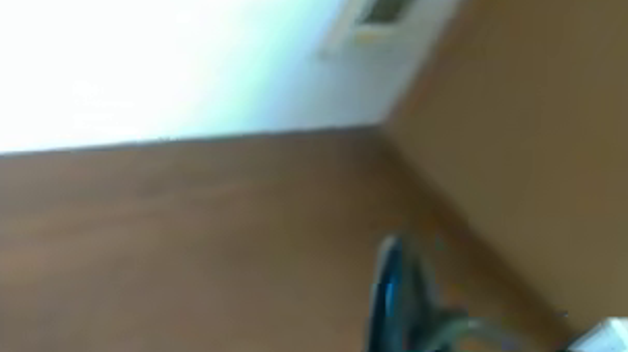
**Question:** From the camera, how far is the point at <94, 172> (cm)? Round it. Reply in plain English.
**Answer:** Relative to the camera, the point at <94, 172> sits at a depth of 73 cm.

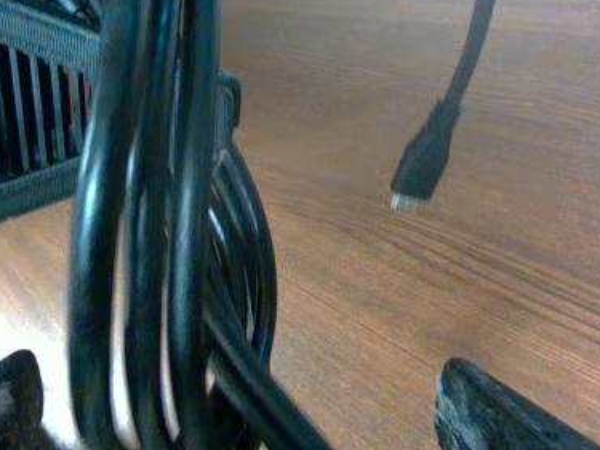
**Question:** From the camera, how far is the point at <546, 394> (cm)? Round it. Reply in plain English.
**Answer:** Relative to the camera, the point at <546, 394> sits at a depth of 36 cm.

